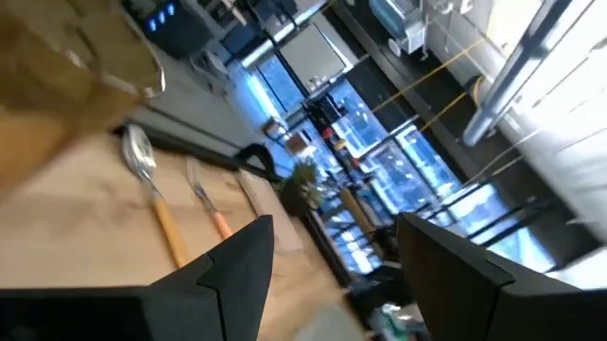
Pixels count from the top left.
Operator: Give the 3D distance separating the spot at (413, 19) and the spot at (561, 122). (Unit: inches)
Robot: 104.3 in
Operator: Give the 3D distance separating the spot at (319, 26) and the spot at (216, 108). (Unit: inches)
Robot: 115.8 in
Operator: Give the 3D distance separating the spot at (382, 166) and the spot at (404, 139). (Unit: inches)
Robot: 22.8 in
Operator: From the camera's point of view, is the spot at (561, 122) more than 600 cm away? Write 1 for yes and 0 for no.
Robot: 0
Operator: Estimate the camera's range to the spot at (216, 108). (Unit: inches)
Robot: 156.8 in
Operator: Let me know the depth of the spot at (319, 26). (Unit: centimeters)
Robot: 572.0 cm
